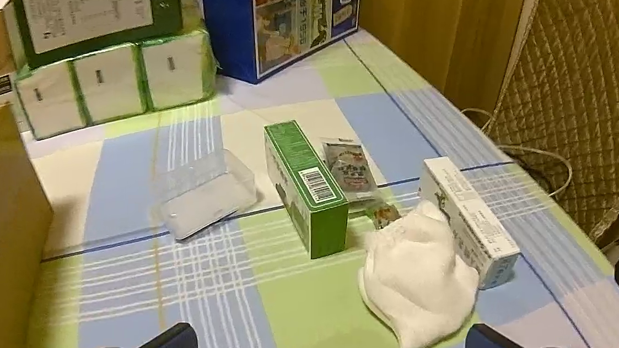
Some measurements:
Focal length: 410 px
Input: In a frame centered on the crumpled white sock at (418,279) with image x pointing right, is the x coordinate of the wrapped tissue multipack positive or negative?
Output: negative
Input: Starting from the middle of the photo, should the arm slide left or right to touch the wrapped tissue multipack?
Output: left
